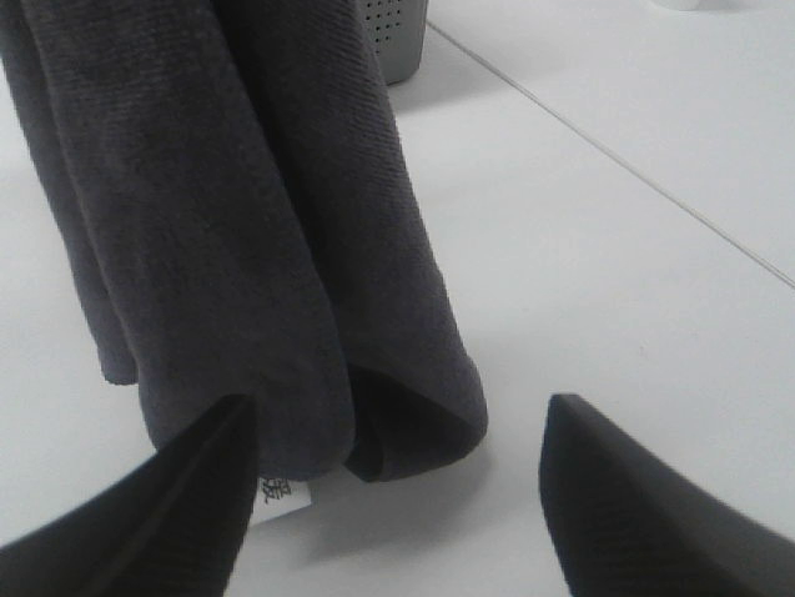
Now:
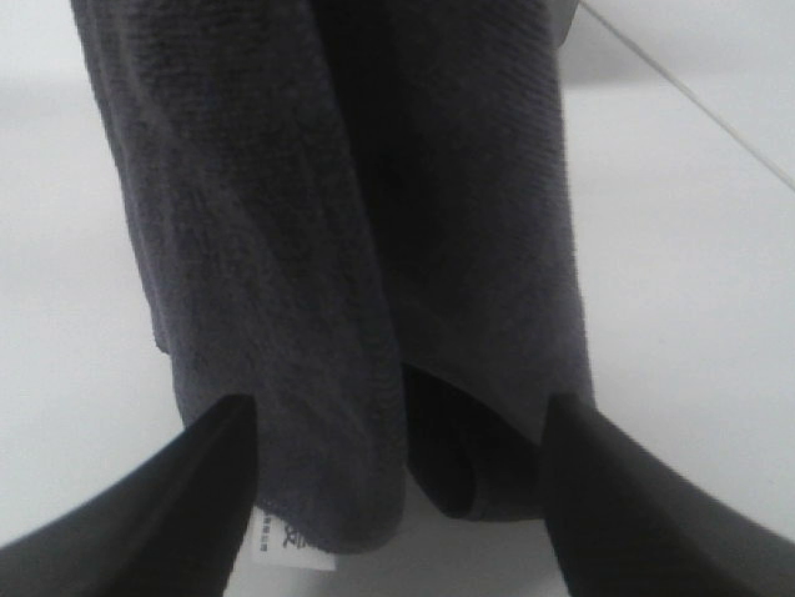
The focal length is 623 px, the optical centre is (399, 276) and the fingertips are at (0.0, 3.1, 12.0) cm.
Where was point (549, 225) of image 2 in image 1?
[398, 220]
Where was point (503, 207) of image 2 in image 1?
[363, 211]
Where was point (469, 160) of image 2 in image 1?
[335, 181]
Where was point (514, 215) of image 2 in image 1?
[373, 215]
